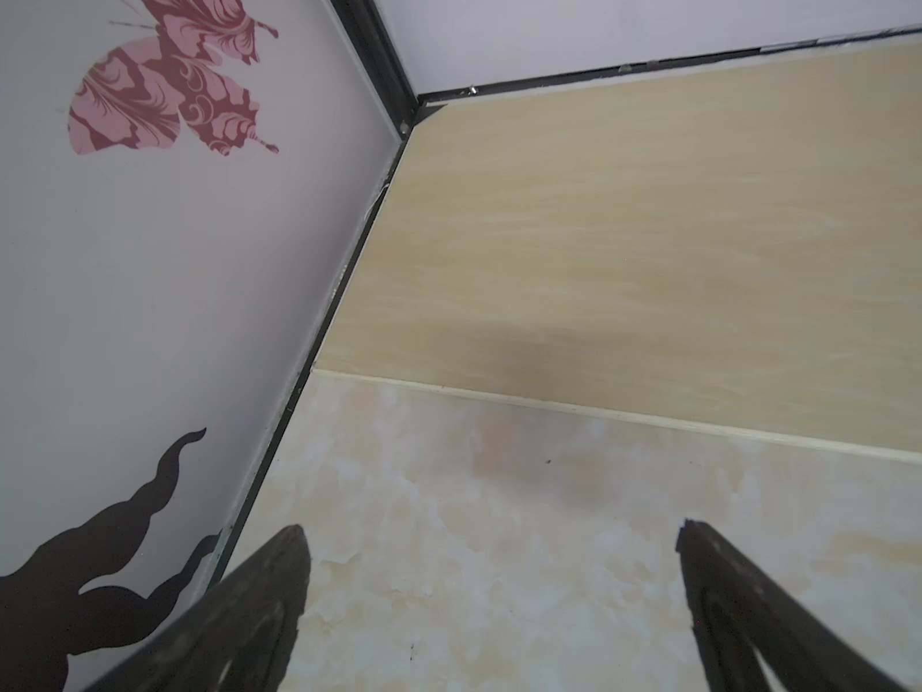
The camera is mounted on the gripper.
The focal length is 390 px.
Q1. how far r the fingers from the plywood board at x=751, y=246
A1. 25.8 cm.

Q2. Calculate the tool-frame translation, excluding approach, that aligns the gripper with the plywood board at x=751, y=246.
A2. 17.4 cm to the right, then 2.0 cm up.

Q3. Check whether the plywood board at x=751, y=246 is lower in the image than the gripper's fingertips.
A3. No.

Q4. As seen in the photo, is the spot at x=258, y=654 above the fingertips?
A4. No.

